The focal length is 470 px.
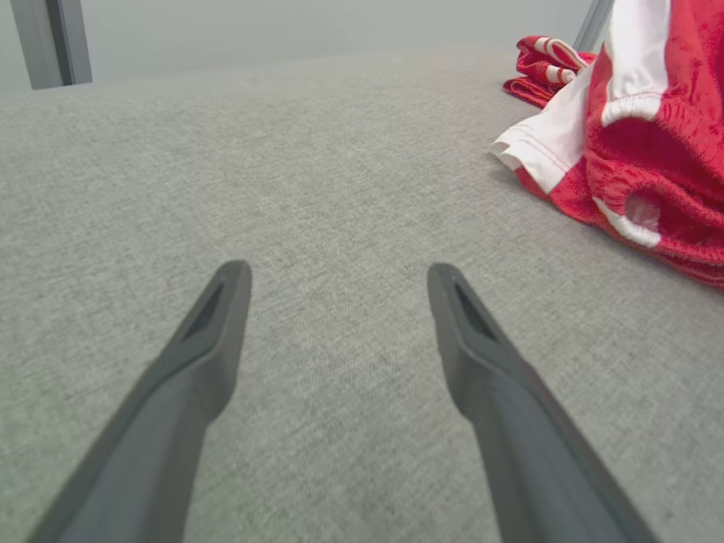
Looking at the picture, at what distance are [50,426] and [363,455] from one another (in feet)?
0.236

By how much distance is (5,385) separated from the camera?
0.110 metres

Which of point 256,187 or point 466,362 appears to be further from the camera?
point 256,187

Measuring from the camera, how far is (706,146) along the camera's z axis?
0.186 meters

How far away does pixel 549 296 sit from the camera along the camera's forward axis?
0.170m

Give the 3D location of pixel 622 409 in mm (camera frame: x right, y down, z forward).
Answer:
(77, 41, 142)

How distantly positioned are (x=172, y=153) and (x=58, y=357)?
110 mm

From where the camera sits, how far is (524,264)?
0.593 ft

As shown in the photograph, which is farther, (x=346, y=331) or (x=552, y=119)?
(x=552, y=119)

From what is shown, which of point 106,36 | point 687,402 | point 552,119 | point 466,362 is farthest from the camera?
point 106,36

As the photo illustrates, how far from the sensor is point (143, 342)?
0.412 ft

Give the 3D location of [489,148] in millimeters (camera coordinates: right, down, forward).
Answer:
(69, -67, 253)

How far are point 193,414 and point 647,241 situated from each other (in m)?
0.194

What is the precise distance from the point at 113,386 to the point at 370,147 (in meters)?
0.159

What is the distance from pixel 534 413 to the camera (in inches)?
2.78

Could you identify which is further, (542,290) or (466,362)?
(542,290)

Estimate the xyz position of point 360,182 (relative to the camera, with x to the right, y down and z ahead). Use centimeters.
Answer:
(-0.1, -3.9, 20.3)

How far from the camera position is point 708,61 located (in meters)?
0.204

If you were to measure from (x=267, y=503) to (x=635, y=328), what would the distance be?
13.7cm

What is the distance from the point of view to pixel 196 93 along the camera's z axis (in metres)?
0.255

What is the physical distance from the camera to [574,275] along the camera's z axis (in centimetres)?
18.2

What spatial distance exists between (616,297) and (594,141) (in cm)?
7.5

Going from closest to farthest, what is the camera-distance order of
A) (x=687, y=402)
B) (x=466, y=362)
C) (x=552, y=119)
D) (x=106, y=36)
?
(x=466, y=362) → (x=687, y=402) → (x=552, y=119) → (x=106, y=36)
